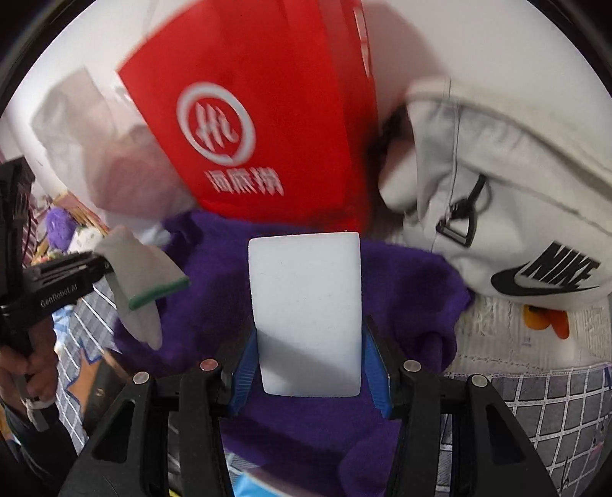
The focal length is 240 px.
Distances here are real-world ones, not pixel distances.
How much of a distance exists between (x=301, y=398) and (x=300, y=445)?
4.3cm

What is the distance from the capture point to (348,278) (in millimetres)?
100

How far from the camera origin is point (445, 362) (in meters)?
0.15

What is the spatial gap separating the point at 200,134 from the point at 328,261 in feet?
0.59

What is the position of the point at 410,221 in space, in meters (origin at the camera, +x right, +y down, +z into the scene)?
(0.102, -0.040, 0.224)

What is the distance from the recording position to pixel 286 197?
0.712 ft

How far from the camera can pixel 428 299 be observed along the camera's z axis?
170mm

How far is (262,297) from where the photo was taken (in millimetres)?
106

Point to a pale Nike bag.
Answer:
[516, 214]

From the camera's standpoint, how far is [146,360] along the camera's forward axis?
203mm

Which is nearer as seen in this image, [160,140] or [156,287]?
[156,287]

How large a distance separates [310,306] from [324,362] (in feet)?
0.09

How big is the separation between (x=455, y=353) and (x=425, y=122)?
175mm

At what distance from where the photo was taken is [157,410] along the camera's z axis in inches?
2.17

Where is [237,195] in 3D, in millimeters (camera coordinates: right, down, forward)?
(-80, -71, 242)

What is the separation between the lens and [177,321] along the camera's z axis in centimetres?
24.0

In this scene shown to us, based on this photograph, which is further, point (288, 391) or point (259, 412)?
point (259, 412)

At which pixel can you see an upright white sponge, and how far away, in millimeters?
(306, 310), 102 millimeters

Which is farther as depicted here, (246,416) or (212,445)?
(246,416)
